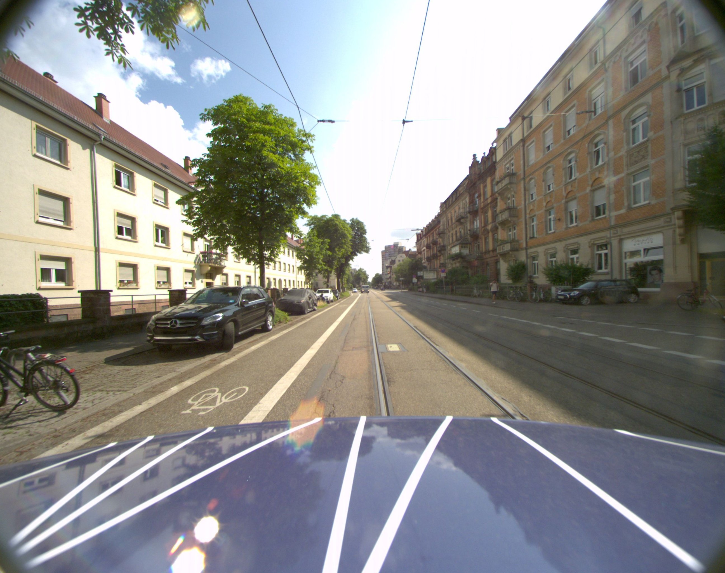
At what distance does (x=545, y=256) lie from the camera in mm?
24490

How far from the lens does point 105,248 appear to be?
47.4 ft

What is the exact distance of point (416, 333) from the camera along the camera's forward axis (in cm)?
882

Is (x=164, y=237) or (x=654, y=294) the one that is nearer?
(x=654, y=294)

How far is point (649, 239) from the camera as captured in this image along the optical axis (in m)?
15.5

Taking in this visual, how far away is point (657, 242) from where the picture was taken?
15.1 meters

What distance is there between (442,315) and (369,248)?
116ft

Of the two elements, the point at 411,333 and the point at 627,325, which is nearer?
the point at 411,333

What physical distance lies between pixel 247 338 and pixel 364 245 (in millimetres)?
36127

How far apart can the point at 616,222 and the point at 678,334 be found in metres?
14.0

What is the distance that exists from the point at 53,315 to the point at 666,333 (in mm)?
17926

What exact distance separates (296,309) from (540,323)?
1242 centimetres

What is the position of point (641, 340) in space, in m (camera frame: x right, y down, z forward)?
(7.25, 1.35, 6.66)

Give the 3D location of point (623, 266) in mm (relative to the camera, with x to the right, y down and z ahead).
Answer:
(17454, -1517, 17129)

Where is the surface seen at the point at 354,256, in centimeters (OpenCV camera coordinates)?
(-179, -616, 4734)

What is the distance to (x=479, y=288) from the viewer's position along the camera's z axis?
29.1 metres

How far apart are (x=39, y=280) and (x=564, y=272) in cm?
2894

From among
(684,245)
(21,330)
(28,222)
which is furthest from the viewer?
(684,245)

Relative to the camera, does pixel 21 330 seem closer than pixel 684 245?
Yes

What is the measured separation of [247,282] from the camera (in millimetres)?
31922

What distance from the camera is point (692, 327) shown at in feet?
28.0

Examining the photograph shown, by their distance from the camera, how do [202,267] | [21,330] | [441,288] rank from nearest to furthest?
[21,330] → [202,267] → [441,288]

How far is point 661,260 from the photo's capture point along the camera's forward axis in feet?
49.1
